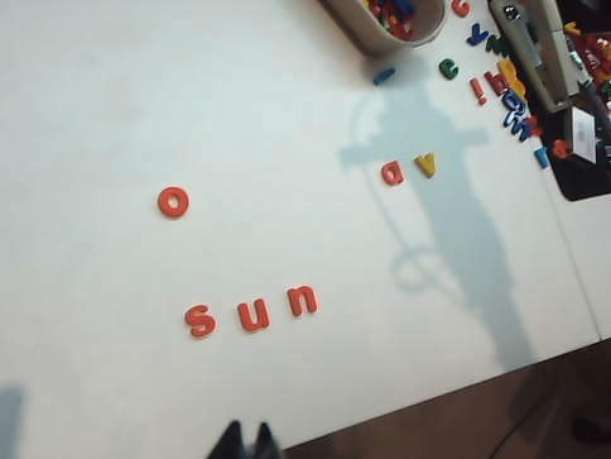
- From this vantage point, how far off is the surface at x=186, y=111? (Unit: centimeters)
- 49.4 centimeters
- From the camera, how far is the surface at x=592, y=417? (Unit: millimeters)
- 1494 millimeters
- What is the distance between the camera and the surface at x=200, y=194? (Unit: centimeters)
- 47.7 centimeters
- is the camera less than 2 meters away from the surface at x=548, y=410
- yep
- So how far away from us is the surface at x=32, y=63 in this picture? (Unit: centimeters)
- 44.7 centimeters
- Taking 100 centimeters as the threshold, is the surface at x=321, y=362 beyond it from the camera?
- nope
